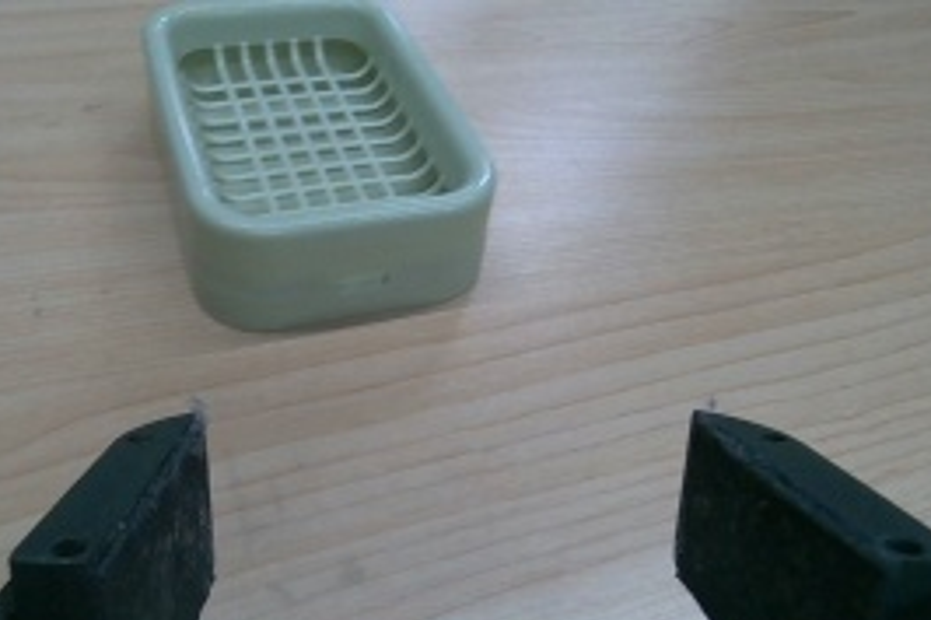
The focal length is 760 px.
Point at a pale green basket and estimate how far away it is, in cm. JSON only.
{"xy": [334, 176], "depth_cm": 22.4}
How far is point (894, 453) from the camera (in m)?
0.203
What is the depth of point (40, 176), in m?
0.242
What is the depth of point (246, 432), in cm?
19.0
